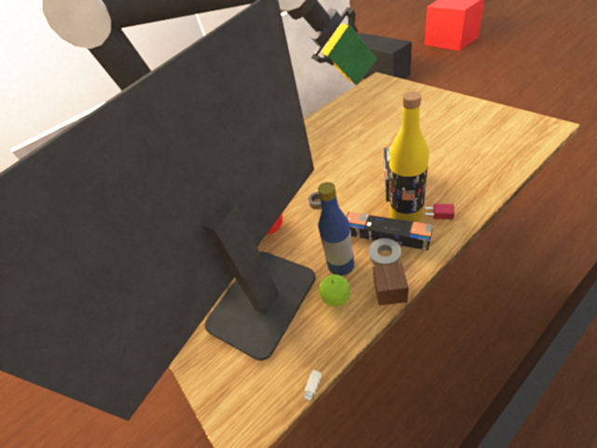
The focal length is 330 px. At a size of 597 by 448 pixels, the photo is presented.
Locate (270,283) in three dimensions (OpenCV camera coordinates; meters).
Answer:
(-0.057, 0.119, 0.665)

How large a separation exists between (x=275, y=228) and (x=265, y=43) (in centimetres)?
41.0

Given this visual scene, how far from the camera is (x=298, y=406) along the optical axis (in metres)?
0.565

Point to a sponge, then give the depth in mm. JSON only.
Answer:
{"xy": [349, 54], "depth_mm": 747}

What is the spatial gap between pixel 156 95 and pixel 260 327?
0.462 m

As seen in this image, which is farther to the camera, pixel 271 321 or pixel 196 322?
pixel 271 321

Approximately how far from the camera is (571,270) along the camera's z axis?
1.281 m

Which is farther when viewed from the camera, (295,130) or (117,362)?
(295,130)

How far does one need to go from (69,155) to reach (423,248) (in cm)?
64.0

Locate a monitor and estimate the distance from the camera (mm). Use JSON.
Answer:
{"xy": [157, 221], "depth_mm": 427}

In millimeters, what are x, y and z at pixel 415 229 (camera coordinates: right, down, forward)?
(252, 11, 716)

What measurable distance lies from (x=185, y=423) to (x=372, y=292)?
958 mm

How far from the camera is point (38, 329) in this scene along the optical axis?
1.106 ft

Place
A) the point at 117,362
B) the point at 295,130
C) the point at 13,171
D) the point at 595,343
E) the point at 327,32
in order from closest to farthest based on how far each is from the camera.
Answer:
the point at 13,171 < the point at 117,362 < the point at 295,130 < the point at 327,32 < the point at 595,343

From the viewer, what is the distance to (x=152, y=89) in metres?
0.376

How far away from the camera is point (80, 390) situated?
0.395 meters

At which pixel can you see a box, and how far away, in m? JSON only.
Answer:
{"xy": [390, 230], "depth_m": 0.728}

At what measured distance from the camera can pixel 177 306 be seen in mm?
498

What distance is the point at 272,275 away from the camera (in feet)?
2.435

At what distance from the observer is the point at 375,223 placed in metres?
0.748
